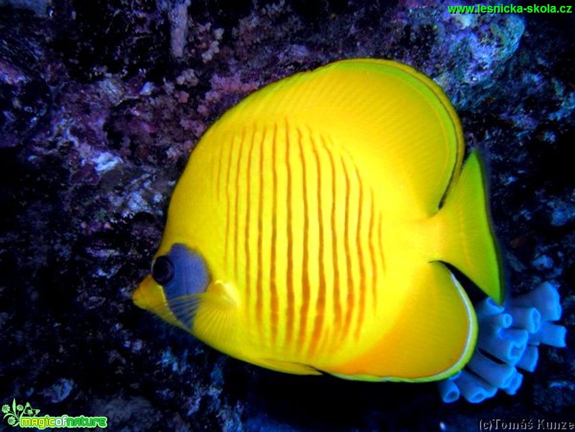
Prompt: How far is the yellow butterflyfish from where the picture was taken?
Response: 28.0cm

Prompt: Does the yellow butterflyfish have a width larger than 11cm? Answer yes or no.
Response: Yes

